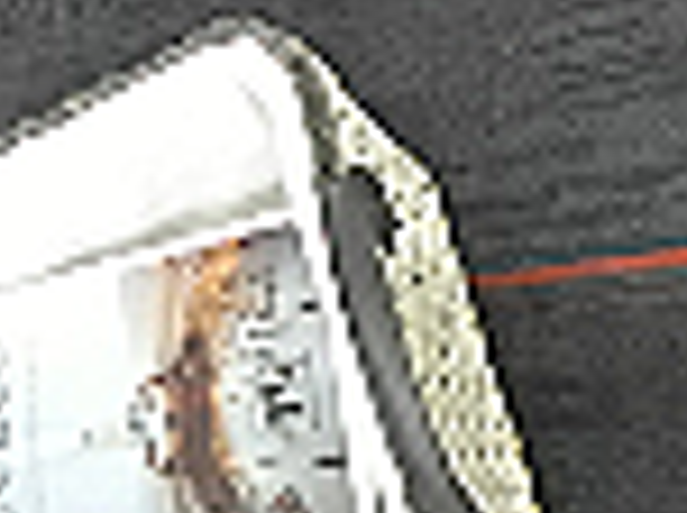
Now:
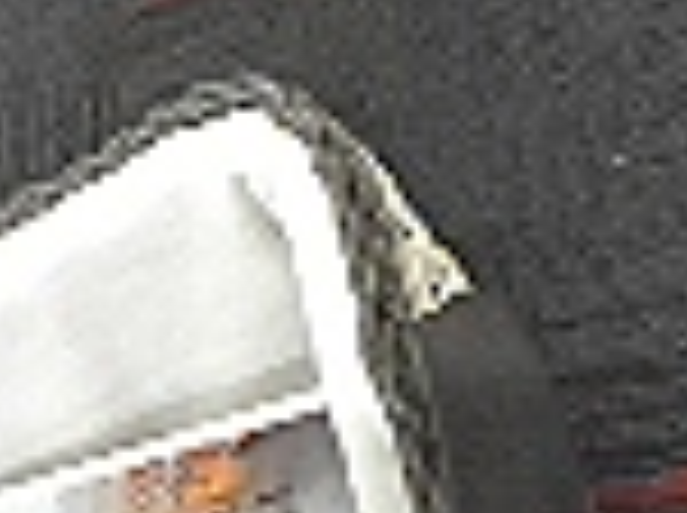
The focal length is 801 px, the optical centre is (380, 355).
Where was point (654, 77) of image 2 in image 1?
out of view
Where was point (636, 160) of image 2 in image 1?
[519, 49]
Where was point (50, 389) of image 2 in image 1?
[112, 201]
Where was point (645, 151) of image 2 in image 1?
[526, 43]
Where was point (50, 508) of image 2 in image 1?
[112, 282]
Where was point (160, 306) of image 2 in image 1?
[189, 150]
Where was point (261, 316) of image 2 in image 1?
[252, 157]
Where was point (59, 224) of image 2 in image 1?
[134, 99]
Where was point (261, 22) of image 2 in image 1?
out of view
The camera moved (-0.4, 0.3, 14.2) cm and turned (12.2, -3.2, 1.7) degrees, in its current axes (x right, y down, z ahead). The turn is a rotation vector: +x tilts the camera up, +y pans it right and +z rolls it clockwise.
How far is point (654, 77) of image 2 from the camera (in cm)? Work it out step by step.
Match in image 1: out of view, so can't triangulate
Estimated depth ≈ 32.8 cm
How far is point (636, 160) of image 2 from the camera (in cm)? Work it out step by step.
Match in image 1: (519, 49)
Lens distortion: small
Corrected for the turn = (519, 49) rotated by (-12.2, 3.2, -1.7) degrees = (550, 226)
Parallax in x = 550 - 636 = -86 px
Pixels from centre = 550 - 380 = 170 px
Depth = (focal length * move right - pixels from centre * move ahead) / parallax = (801 * (-0.4) - 170 * 14.2) / (-86) = (-320.4 - 2414) / (-86) = -2734.4 / (-86) = 31.8 cm
